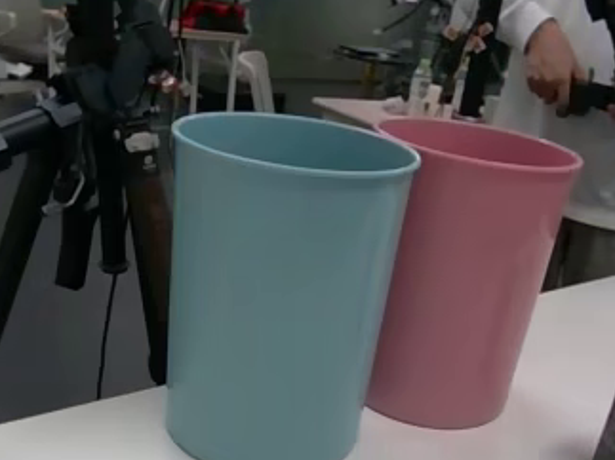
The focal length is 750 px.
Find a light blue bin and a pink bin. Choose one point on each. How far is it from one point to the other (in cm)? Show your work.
Light blue bin: pixel (282, 265), depth ≈ 41.4 cm
Pink bin: pixel (478, 230), depth ≈ 50.2 cm
Difference in the image plane ≈ 13.0 cm
Depth difference = 50.2 − 41.4 = 8.8 cm
Total distance = √(difference in the image plane² + depth difference²) = √(13.0² + 8.8²) = 15.7 cm
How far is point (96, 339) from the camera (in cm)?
212.3
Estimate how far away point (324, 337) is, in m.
0.444
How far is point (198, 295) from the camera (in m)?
0.439
